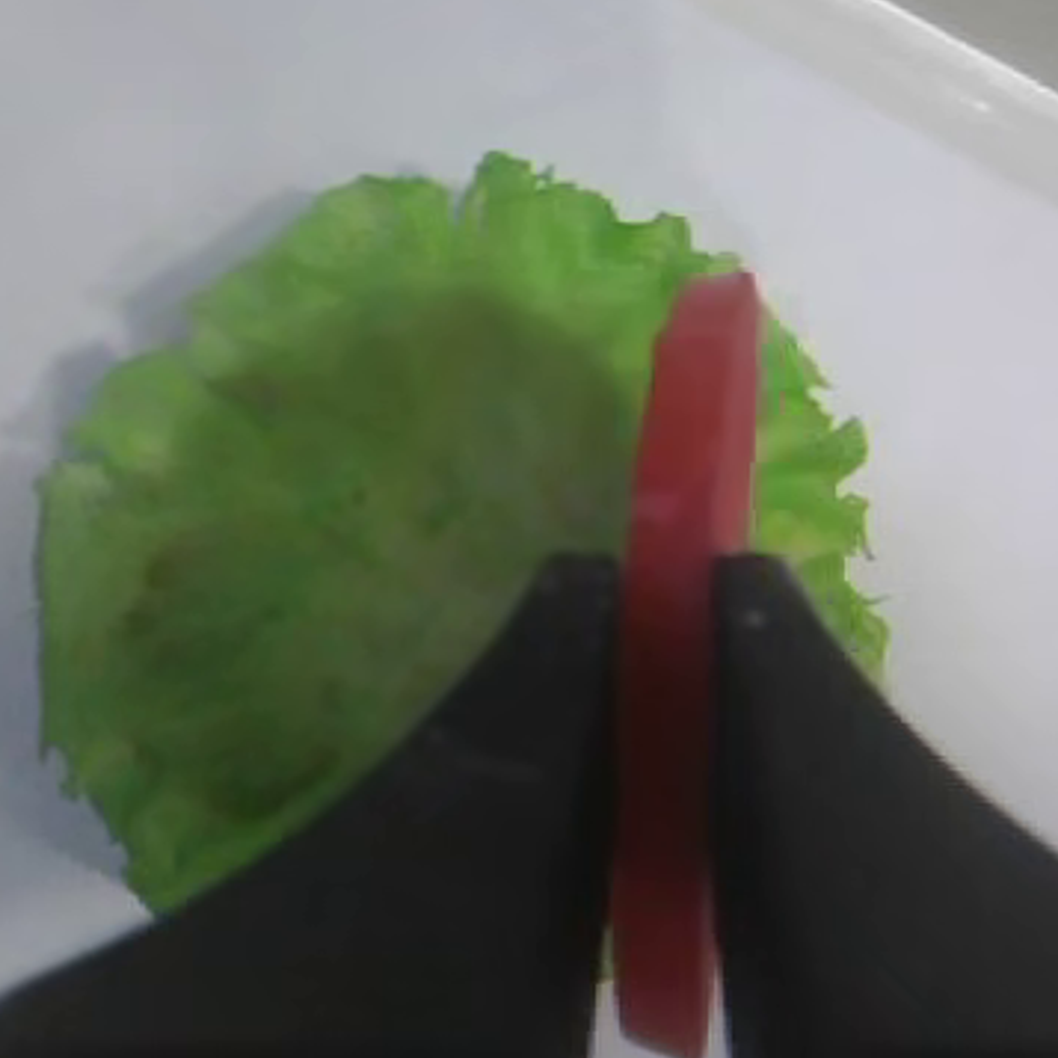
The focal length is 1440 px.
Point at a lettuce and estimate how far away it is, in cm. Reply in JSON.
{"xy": [300, 505], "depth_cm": 19.6}
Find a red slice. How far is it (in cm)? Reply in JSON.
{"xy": [703, 398], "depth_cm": 12.4}
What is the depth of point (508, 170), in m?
0.211
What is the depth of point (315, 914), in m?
0.066
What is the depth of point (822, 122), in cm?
23.6
